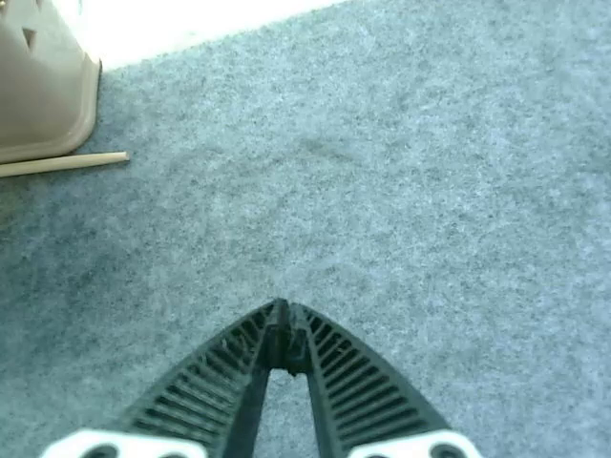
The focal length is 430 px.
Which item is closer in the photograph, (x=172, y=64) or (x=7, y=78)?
(x=7, y=78)

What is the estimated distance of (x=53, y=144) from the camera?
0.659ft

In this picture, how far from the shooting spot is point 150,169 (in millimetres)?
198

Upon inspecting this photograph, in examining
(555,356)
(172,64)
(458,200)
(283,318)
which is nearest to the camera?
(283,318)

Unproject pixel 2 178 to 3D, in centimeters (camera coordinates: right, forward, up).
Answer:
(-14.6, 20.1, 2.4)

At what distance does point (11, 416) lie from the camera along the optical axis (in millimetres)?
156

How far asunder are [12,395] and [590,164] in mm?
251

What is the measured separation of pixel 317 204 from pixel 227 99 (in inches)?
2.93

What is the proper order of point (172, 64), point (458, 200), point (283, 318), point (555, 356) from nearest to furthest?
point (283, 318) < point (555, 356) < point (458, 200) < point (172, 64)

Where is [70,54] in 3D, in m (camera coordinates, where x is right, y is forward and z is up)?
(-0.114, 0.200, 0.081)

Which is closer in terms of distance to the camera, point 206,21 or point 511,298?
point 511,298

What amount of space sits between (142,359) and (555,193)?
0.591 ft

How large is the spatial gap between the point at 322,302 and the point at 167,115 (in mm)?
121

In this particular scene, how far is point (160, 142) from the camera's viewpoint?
0.204 meters

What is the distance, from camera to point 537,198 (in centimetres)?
18.3

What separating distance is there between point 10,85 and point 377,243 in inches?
6.29

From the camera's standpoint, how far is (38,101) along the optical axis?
183mm

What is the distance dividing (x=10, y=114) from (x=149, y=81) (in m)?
0.065

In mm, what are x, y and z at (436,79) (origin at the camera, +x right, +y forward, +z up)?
(59, 213, 74)

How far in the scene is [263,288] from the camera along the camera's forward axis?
0.172 m

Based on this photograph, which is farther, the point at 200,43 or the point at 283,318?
the point at 200,43

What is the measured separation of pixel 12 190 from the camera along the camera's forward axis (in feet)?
0.648

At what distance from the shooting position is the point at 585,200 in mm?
181
